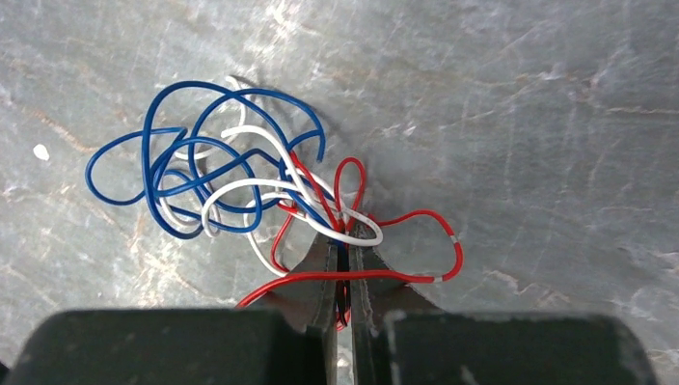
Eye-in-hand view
Weighing point <388, 290> against point <626, 32> for camera distance, the nearer is point <388, 290>.
Weighing point <78, 73> against point <614, 168> for camera distance, the nearer is point <614, 168>.
Weighing point <665, 1> against point <420, 303> for camera distance, the nearer is point <420, 303>.
